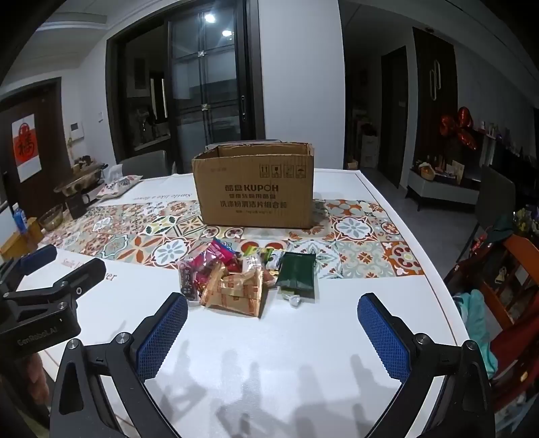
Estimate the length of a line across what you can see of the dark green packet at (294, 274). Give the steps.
Actual span: about 5.0 cm
Edges: (279, 273), (313, 276)
Apparent span = sqrt((313 - 279)^2 + (276 - 273)^2) = 34 px
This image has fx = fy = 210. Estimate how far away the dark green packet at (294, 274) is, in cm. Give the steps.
Distance = focal length * actual span / apparent span = 210 * 5.0 / 34 = 30.9 cm
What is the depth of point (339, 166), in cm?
150.2
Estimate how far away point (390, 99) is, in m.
2.343
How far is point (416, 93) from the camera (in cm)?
159.3
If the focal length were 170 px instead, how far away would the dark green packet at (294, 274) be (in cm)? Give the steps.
Distance = focal length * actual span / apparent span = 170 * 5.0 / 34 = 25.0 cm
